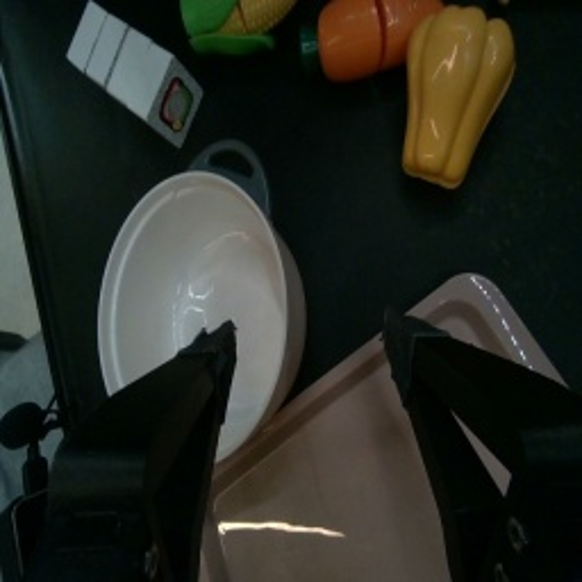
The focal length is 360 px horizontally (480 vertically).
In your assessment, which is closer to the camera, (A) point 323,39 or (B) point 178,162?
(A) point 323,39

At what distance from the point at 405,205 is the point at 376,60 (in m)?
0.063

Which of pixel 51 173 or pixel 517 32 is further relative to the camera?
pixel 51 173

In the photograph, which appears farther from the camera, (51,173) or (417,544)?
(51,173)

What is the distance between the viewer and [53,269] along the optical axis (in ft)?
0.945

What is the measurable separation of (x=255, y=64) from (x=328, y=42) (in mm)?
64

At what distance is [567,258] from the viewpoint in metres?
0.177

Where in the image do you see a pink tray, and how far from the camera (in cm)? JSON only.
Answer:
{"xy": [398, 446], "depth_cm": 19.9}

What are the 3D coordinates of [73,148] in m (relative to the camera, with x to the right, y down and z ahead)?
(-0.180, -0.086, 0.291)

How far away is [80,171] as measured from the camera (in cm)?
28.6

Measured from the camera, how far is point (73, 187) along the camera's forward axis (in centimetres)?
28.7

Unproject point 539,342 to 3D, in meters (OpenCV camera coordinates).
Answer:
(0.124, 0.020, 0.178)

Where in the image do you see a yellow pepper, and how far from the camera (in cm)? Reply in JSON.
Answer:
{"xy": [453, 92], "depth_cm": 16.8}

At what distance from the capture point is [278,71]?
23.5 cm

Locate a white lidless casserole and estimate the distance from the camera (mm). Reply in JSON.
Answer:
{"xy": [205, 285], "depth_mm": 233}

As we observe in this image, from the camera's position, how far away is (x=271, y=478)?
219 mm

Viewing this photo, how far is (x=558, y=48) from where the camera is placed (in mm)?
187

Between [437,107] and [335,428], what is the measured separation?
13.9cm

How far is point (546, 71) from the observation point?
0.614 feet

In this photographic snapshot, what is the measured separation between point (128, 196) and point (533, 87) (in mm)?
267
